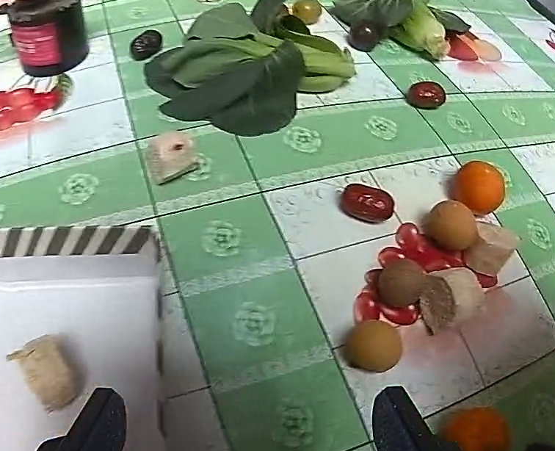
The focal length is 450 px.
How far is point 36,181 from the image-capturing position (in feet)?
0.79

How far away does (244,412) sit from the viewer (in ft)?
0.59

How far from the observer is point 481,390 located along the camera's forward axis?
0.20 meters

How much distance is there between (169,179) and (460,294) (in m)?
0.16

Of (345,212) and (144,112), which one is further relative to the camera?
(144,112)

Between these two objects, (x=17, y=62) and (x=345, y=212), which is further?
(x=17, y=62)

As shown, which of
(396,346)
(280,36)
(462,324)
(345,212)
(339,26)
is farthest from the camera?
(339,26)

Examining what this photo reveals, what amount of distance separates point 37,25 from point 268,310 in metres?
0.25

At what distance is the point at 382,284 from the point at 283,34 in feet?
0.65

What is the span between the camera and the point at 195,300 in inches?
8.21

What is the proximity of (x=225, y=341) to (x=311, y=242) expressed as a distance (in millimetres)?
70

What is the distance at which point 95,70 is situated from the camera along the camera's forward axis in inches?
12.07

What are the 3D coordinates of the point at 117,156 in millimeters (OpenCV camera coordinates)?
(-94, -42, 256)

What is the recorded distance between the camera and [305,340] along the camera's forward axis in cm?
20.3

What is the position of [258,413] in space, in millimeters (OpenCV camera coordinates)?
(-7, 80, 181)

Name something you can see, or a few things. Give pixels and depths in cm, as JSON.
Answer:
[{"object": "dark jar", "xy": [45, 23], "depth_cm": 26.5}, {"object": "beige chunk", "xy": [48, 372], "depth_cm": 15.3}]

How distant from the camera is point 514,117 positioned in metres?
0.33

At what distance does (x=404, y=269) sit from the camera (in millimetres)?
209
